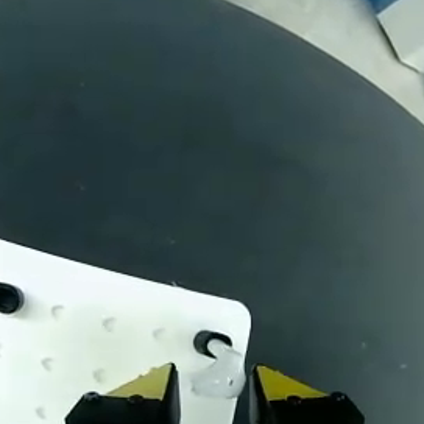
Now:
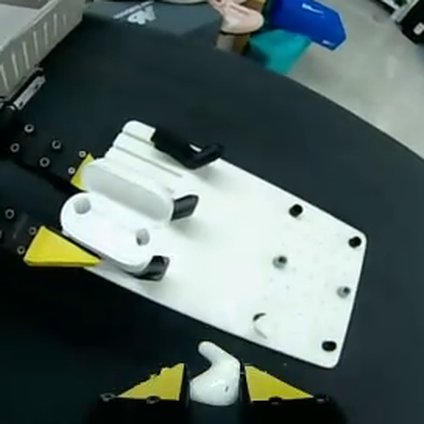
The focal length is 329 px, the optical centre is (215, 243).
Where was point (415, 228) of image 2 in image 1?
[376, 235]
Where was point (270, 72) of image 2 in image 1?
out of view
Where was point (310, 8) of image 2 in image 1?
out of view
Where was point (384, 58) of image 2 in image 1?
out of view
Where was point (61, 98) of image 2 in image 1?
out of view
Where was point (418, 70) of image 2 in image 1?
out of view
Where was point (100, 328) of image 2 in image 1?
out of view
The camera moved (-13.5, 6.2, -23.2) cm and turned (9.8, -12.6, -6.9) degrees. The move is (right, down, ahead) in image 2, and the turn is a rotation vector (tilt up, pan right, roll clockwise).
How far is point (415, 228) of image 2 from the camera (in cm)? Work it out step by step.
In image 1: (376, 235)
Lens distortion: too large to triangulate
Depth ≈ 40.0 cm
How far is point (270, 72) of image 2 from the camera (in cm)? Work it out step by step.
In image 1: out of view, so can't triangulate
Depth ≈ 41.1 cm
